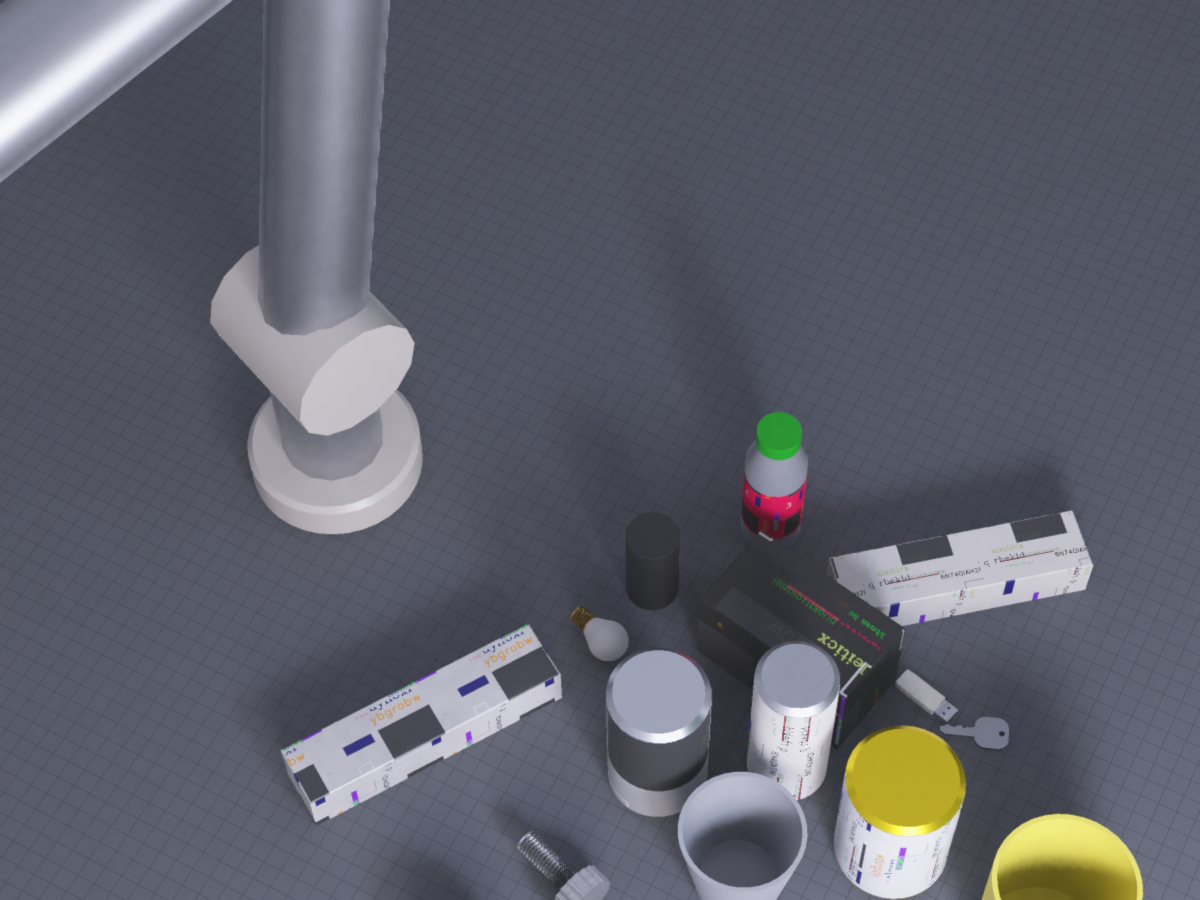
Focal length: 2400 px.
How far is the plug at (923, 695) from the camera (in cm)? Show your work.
Real span ≈ 4.3 cm
Edge pixels: (900, 677), (952, 717)
Apparent span = √((952 - 900)² + (717 - 677)²) = 66 px
Distance = focal length · real span / apparent span = 2400 · 4.3 / 66 = 156.4 cm
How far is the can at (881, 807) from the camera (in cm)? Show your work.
Real span ≈ 7.1 cm
Edge pixels: (841, 798), (955, 826)
Apparent span = √((955 - 841)² + (826 - 798)²) = 117 px
Distance = focal length · real span / apparent span = 2400 · 7.1 / 117 = 145.6 cm
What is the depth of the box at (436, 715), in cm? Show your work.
Real span ≈ 18.9 cm
Edge pixels: (296, 789), (549, 657)
Apparent span = √((549 - 296)² + (789 - 657)²) = 285 px
Distance = focal length · real span / apparent span = 2400 · 18.9 / 285 = 159.2 cm
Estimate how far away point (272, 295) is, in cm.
152.9
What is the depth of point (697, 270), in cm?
182.1
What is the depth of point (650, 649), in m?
1.51
